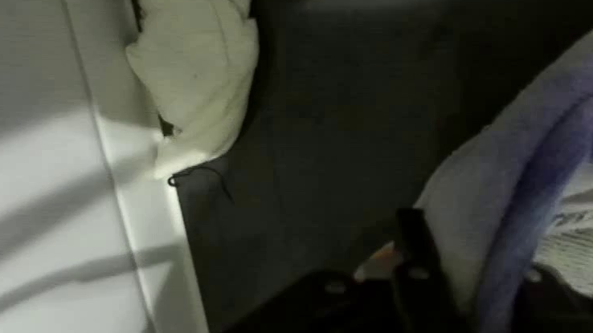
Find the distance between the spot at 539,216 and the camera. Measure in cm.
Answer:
12.2 cm.
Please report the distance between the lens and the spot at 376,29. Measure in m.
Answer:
0.217 m.
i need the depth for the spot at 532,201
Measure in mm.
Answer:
123 mm.
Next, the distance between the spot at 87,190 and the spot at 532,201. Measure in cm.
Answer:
20.2 cm.
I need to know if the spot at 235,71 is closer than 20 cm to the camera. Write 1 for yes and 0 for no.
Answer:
0
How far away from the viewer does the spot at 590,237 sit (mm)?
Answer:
145 mm.
